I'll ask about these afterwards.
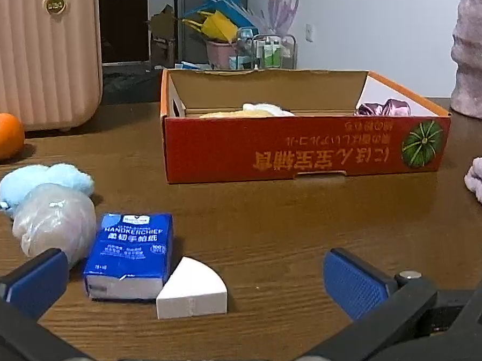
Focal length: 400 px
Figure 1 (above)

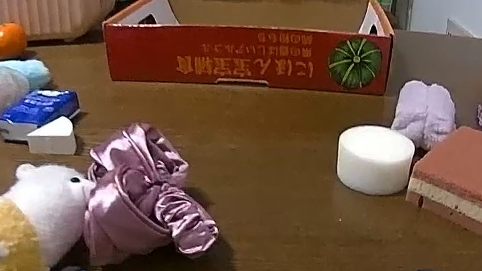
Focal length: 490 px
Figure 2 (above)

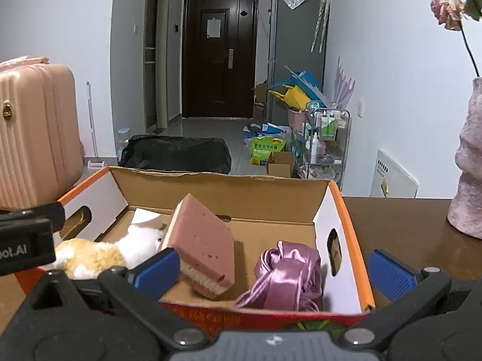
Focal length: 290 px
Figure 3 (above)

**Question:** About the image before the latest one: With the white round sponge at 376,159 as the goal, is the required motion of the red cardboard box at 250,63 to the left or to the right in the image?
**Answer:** Right

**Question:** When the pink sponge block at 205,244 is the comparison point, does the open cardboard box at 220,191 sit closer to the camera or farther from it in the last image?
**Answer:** Farther

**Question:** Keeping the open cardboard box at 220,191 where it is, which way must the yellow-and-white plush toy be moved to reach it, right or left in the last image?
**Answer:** Right

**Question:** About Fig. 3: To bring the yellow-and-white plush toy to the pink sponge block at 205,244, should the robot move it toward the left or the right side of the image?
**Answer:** Right

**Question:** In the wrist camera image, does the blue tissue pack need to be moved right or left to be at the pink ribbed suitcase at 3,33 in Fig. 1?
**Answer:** Left

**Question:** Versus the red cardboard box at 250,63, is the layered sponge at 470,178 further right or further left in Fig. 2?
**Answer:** Right

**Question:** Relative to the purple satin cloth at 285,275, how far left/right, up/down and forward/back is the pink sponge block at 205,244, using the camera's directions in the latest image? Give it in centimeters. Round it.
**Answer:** Left by 7 centimeters; up by 1 centimeter; forward by 6 centimeters

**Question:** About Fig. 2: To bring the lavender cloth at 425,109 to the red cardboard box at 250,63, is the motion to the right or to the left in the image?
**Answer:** Left

